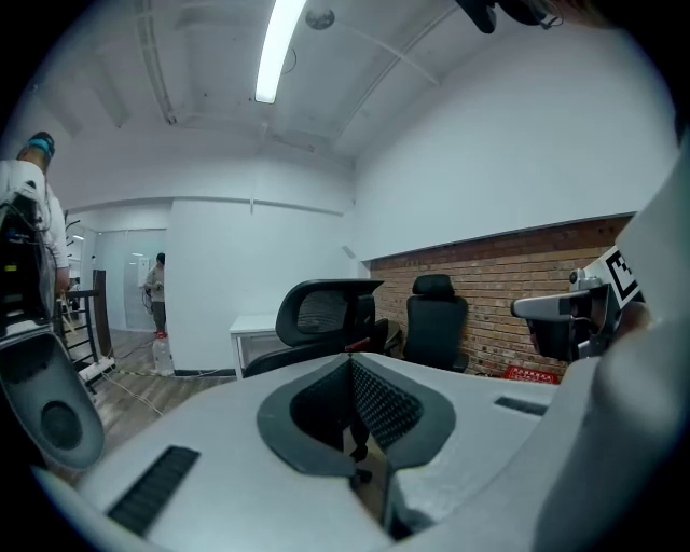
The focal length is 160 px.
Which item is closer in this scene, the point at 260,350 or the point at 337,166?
the point at 260,350

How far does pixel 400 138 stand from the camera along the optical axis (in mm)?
1526

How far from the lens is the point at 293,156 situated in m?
1.995

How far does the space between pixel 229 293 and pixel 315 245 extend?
124.5 cm

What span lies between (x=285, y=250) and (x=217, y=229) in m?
0.879

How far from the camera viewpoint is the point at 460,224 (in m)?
1.070

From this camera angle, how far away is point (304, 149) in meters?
2.042

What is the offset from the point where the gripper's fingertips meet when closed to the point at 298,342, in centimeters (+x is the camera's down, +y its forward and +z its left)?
(10.6, 24.8, 12.1)

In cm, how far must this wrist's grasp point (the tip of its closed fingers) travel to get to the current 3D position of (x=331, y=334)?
31.3

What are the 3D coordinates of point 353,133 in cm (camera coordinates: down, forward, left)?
(-198.7, 185.7, -9.4)

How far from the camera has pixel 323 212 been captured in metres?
2.234

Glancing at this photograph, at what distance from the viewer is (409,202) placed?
4.975 feet

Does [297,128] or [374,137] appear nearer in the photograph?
[297,128]

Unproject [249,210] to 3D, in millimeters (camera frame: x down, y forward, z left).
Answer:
(-797, 1777, 1203)

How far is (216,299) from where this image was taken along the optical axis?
158.7 cm

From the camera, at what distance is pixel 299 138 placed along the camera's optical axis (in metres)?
1.980

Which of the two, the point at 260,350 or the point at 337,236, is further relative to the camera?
the point at 337,236

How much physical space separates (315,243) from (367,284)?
1.871 m

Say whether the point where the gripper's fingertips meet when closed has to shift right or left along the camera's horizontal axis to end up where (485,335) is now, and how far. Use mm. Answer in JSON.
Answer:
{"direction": "right", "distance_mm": 1049}

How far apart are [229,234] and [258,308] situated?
0.965 metres

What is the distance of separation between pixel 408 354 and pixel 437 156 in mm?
1811

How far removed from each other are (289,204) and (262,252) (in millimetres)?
728

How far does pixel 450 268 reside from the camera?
128.3 cm

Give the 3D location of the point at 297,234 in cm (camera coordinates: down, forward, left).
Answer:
(-52.9, 205.2, 64.7)

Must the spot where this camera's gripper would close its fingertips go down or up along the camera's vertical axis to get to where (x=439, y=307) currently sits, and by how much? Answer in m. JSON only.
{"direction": "down", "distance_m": 0.221}

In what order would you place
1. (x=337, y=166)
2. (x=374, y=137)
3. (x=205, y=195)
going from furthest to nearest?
1. (x=337, y=166)
2. (x=374, y=137)
3. (x=205, y=195)

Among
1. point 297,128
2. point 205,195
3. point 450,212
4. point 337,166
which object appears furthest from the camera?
point 337,166
